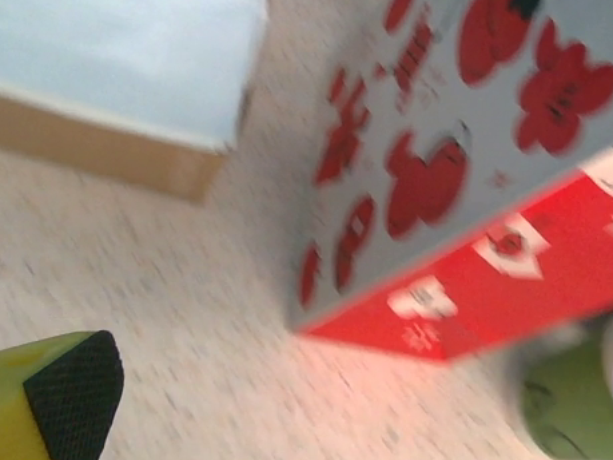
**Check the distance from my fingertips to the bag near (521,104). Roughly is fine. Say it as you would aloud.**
One hundred twenty-one millimetres

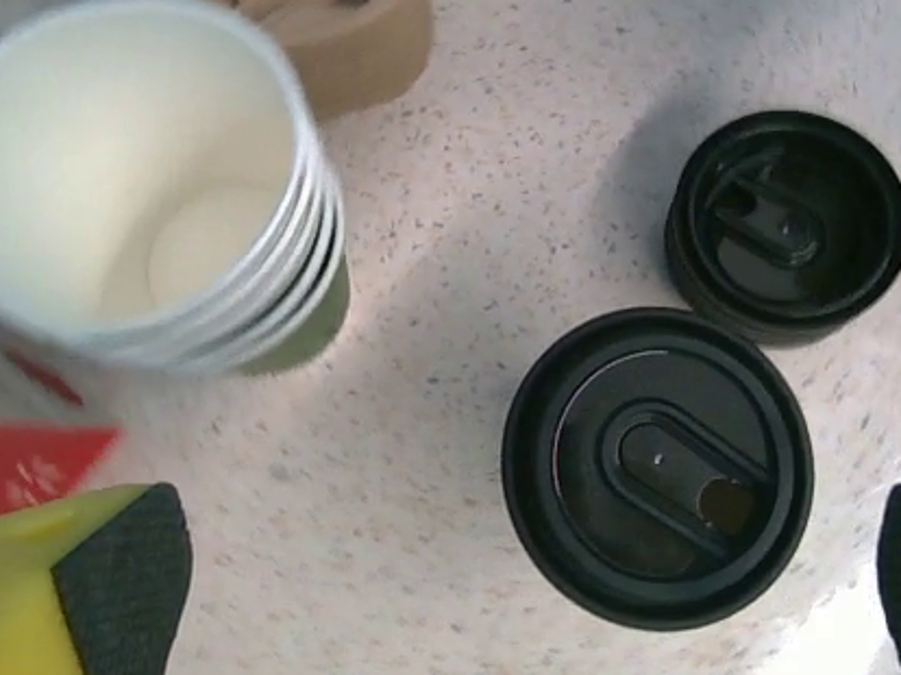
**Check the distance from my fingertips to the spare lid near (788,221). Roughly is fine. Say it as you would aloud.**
Two hundred seventy-six millimetres

